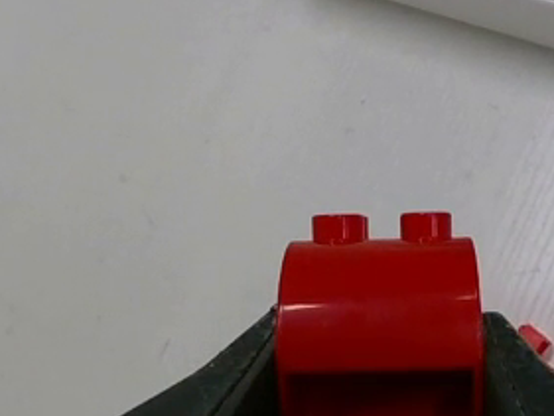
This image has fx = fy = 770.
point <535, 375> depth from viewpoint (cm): 10.1
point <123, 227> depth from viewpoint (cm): 42.0
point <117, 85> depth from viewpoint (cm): 45.1
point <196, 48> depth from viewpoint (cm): 43.3
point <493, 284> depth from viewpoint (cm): 32.0
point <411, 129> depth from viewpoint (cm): 35.9
